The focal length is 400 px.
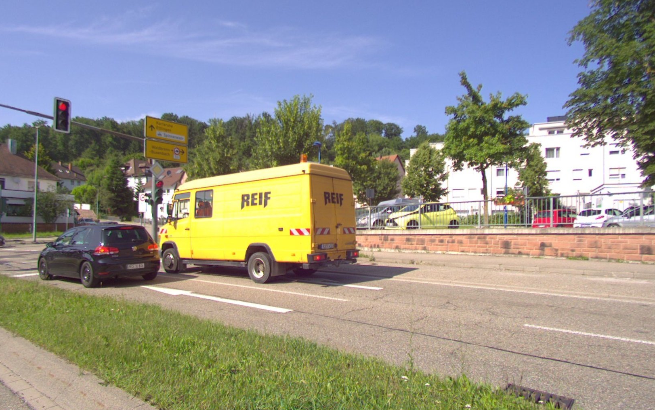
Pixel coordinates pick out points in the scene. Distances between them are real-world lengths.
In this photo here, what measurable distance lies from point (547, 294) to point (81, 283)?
9956 millimetres

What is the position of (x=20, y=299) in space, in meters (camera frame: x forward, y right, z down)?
(6.73, -5.39, 1.62)

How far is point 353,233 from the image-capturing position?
33.4ft

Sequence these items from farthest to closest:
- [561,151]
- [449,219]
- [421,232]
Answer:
[561,151] > [449,219] > [421,232]

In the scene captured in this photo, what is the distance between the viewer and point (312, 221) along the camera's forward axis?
29.0ft

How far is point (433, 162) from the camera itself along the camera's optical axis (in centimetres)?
3970

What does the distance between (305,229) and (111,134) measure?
42.6ft

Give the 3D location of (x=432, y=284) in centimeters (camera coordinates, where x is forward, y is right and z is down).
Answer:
(948, 242, 178)

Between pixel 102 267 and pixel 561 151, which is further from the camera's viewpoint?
pixel 561 151

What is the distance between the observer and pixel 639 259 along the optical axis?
1227 centimetres

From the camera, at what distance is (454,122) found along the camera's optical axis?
1645 centimetres

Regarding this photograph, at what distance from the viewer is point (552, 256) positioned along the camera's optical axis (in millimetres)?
13601

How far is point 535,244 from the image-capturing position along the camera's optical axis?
13921mm

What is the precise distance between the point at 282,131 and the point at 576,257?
48.3ft

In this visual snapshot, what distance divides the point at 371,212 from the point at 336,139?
10.7 meters

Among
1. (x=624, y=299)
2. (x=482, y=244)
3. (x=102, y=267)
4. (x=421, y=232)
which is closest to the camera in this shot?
(x=624, y=299)

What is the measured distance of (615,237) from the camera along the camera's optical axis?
41.5 feet

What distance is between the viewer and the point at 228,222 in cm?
1021

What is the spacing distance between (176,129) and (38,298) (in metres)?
14.4

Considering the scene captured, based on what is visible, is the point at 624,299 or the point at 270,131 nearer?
the point at 624,299

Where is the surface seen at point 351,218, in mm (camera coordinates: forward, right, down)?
(10183, 587, 334)

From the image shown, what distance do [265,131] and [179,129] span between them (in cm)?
461

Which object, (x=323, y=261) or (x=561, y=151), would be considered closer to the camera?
(x=323, y=261)
